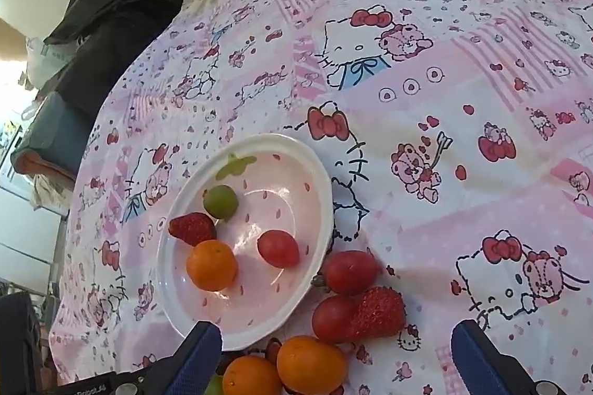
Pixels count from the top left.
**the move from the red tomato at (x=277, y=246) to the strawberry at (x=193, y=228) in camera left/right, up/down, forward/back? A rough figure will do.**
left by 9 cm / up by 2 cm / forward by 4 cm

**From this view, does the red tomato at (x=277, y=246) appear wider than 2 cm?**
yes

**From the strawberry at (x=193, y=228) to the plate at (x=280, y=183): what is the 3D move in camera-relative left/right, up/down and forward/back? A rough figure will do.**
right by 8 cm / up by 4 cm / forward by 1 cm

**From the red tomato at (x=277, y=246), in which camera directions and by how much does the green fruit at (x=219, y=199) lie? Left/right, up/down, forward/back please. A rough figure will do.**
left by 7 cm / up by 4 cm / forward by 5 cm

